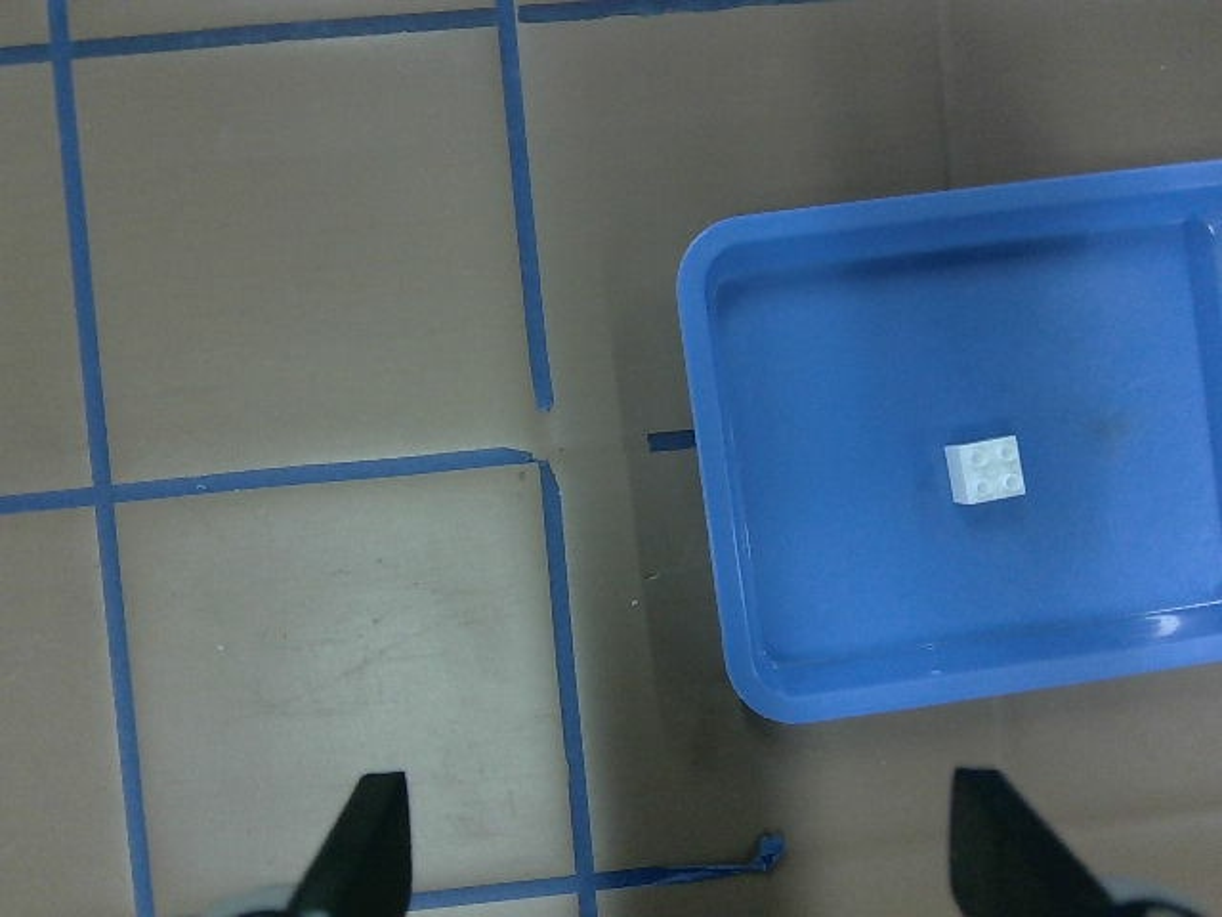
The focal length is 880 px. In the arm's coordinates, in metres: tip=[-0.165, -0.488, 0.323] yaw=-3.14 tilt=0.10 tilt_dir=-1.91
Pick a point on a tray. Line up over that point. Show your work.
Tray: at (871, 335)
Where the gripper would land: (620, 558)
Gap right in the image ≈ 0.141 m
Gap up in the image ≈ 0.123 m
Image right, in the arm's axes = (cos(yaw), sin(yaw)) = (cos(-3.14), sin(-3.14)) = (-1.000, -0.002)
Image up, in the arm's axes = (-sin(yaw), cos(yaw)) = (0.002, -1.000)
Move = gap right × image right + gap up × image up = 0.141 × (-1.000, -0.002) + 0.123 × (0.002, -1.000) = (-0.141, -0.123) m
Target = tip + move = (-0.165, -0.488) + (-0.141, -0.123) = (-0.306, -0.611) m
Distance to move = √((-0.141)² + (-0.123)²) = 0.187 m
Lined up before moving (within 0.02 m)? 0.187 ≥ 0.02, so no
